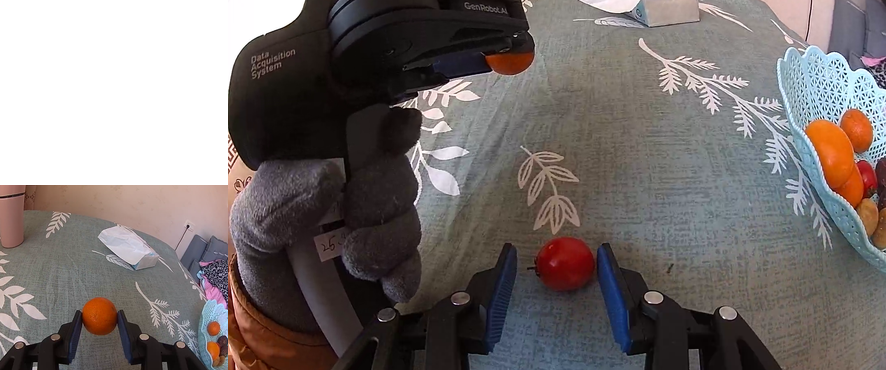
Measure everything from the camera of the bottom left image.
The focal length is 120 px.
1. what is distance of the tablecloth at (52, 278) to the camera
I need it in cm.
19.7 cm
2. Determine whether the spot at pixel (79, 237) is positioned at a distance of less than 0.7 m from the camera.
yes
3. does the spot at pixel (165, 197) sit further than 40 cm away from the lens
yes
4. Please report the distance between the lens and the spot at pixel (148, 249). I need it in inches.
11.7 in
